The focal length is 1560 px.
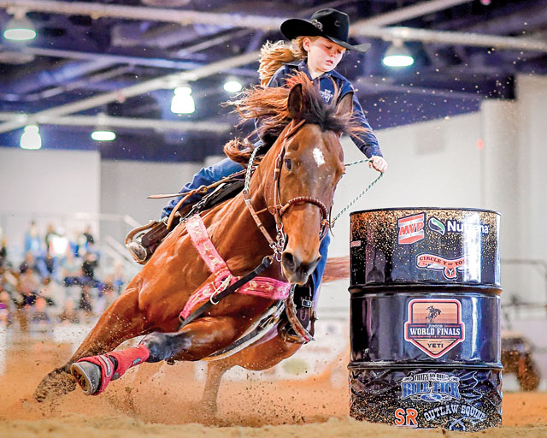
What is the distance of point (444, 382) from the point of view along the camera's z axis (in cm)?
716

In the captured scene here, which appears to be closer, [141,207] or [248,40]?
[141,207]

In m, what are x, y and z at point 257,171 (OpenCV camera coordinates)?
(-0.07, -0.21, 6.93)

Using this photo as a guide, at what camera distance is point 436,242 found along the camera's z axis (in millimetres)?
7236

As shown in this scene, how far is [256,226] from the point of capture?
6.86 metres

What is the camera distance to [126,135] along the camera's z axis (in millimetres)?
17979

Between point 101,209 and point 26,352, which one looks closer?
point 26,352

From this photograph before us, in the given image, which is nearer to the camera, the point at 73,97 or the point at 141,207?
the point at 141,207

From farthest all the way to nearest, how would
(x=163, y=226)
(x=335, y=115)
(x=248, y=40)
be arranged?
(x=248, y=40)
(x=163, y=226)
(x=335, y=115)

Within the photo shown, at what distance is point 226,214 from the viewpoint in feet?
23.6

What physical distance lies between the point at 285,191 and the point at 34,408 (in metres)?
2.11

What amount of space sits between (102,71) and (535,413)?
1125 cm

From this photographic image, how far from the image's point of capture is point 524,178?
2248 cm

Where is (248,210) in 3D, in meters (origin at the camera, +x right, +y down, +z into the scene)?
(-0.11, -0.04, 6.92)

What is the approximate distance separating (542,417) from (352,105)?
4.02 metres

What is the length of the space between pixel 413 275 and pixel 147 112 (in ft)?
42.7

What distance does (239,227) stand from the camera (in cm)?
694

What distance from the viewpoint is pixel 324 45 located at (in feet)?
25.0

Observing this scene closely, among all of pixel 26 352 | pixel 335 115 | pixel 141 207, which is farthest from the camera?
pixel 141 207

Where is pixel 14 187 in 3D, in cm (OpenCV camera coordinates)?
(-356, -43, 2134)

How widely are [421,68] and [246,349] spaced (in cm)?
1360

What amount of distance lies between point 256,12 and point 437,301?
36.0 ft

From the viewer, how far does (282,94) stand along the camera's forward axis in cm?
681
